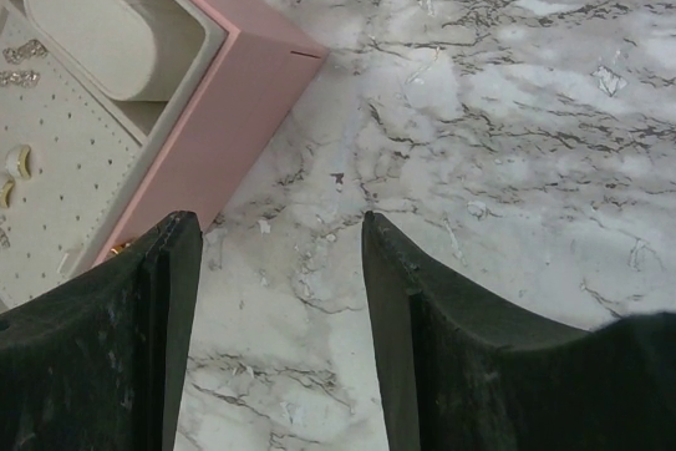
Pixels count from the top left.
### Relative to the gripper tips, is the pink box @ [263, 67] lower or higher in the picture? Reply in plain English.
In the picture, the pink box @ [263, 67] appears higher than the gripper tips.

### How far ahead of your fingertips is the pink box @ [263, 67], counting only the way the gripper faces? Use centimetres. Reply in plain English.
Along the tool axis, the pink box @ [263, 67] sits beyond the tool tip by 7.5 cm.

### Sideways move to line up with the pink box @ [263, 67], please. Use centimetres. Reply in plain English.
The lateral move that lines the hand up with the pink box @ [263, 67] is 0.8 cm to the left.

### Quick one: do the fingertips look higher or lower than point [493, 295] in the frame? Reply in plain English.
In the frame, the fingertips appear higher than point [493, 295].

